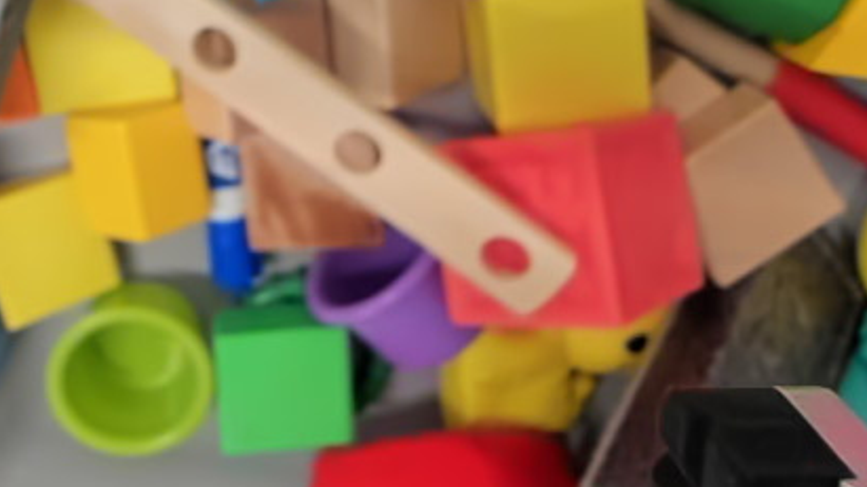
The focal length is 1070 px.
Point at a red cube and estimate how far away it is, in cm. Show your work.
Location: (604, 186)
Edges: (554, 131), (581, 325)
Size in pixels = sqrt((581 - 554)**2 + (325 - 131)**2) = 196 px
Physical size ~ 5.4 cm
Distance = focal length * physical size / size in pixels = 1070 * 5.4 / 196 = 29.5 cm
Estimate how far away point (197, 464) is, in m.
0.387
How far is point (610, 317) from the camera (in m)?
0.287
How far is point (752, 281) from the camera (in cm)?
33.4
